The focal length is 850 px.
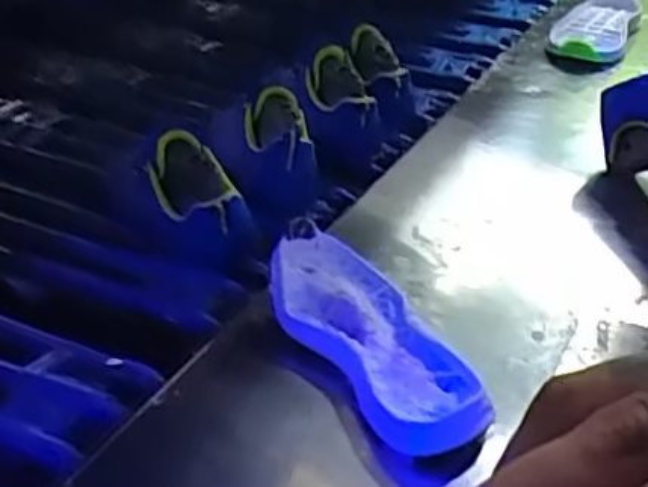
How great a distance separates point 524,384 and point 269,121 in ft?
1.040

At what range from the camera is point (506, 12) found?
124.0 centimetres

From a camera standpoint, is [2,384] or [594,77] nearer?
[2,384]

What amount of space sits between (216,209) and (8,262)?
17.5 cm

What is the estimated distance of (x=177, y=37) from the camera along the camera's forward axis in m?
1.078

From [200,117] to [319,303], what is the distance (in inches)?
17.14

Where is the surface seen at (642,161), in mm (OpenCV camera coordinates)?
(266, -69, 700)

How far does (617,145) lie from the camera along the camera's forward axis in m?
0.716

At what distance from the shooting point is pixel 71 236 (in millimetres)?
672

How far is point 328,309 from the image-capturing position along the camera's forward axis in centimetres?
52.4

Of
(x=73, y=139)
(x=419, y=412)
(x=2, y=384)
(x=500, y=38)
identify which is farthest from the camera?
(x=500, y=38)

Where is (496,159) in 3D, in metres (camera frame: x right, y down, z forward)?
(0.171, -0.083, 0.840)

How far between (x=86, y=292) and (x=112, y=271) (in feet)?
0.089

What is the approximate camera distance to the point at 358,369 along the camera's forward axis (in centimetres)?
47.3

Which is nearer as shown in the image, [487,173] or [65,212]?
[65,212]

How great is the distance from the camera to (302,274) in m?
0.544

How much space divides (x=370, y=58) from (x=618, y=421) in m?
0.751

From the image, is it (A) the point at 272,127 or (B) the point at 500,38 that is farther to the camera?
(B) the point at 500,38

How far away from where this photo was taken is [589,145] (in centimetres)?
81.9

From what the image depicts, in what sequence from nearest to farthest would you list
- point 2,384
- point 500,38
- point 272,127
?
point 2,384
point 272,127
point 500,38

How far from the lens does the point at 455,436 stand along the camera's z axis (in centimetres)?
42.8

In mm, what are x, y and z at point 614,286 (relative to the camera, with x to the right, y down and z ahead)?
(322, 48, 931)

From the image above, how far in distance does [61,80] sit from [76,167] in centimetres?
20.5
